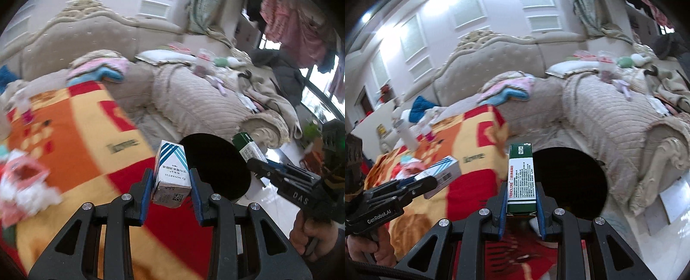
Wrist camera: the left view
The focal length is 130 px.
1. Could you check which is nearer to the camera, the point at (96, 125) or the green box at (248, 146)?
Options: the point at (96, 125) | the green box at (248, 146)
the green box at (248, 146)
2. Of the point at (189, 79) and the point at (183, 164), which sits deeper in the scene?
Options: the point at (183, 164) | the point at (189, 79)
the point at (189, 79)
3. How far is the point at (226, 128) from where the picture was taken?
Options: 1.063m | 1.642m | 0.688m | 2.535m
0.688m
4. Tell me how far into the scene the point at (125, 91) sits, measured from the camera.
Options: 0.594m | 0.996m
0.996m
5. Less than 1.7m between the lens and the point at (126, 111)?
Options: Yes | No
Yes
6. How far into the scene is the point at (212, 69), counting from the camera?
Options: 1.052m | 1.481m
1.052m
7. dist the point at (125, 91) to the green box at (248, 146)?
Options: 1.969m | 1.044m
1.044m
